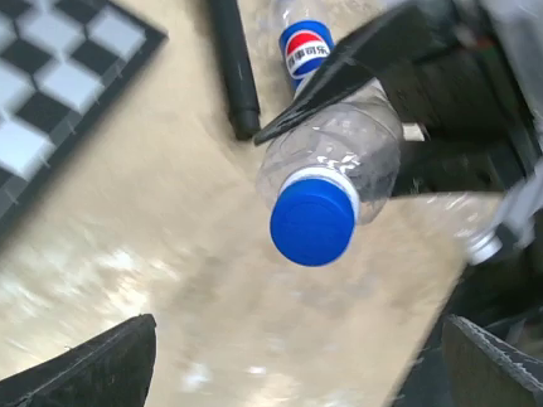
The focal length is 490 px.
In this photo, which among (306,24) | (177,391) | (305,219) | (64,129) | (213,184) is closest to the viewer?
(305,219)

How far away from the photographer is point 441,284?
19.41 inches

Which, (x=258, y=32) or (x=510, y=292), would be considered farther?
(x=258, y=32)

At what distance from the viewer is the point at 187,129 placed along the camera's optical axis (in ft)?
1.49

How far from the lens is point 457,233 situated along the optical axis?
0.50m

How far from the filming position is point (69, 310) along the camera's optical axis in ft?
1.12

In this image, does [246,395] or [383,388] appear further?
[383,388]

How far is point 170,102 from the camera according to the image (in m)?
0.46

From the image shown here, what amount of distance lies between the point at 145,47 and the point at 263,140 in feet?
0.79

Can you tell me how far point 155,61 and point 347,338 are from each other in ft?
1.01

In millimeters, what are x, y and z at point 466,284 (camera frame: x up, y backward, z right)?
(-87, -507, 211)

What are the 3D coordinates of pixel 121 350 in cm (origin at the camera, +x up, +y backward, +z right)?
(-3.7, -12.4, -3.7)

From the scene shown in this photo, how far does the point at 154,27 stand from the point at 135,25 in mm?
17

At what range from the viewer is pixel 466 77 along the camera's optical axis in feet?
0.65

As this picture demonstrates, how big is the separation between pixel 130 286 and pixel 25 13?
0.765 feet

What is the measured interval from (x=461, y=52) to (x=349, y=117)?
2.05 inches

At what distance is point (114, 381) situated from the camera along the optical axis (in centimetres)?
11.9

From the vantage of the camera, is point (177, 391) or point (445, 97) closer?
point (445, 97)

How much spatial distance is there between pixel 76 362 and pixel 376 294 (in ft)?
1.23

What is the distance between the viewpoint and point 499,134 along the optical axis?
20.0 cm

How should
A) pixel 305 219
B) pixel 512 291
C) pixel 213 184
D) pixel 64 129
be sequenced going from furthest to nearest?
1. pixel 512 291
2. pixel 213 184
3. pixel 64 129
4. pixel 305 219

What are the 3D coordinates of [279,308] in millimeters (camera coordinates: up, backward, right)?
(-87, -406, 7)

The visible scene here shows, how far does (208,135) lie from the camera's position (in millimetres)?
461
